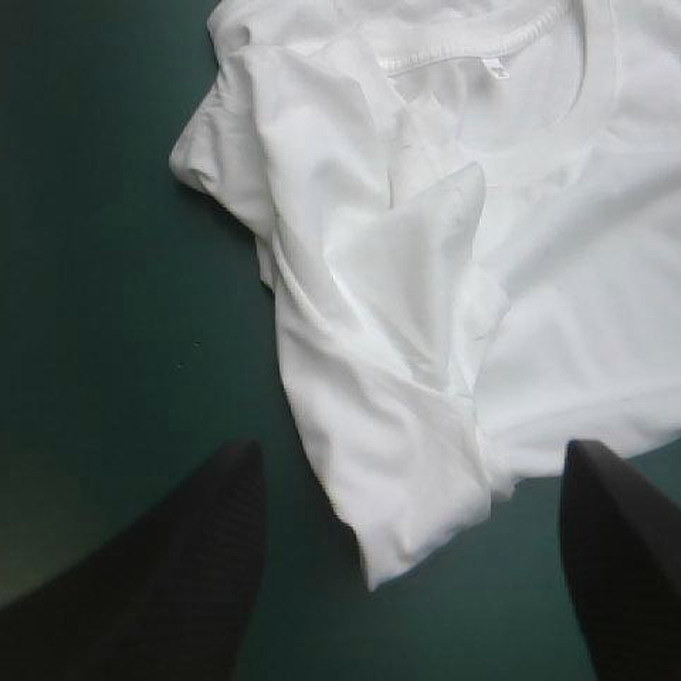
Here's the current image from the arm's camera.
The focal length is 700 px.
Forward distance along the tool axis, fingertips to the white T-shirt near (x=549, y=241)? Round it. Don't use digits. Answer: twenty-eight centimetres
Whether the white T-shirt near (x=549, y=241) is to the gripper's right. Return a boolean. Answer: true
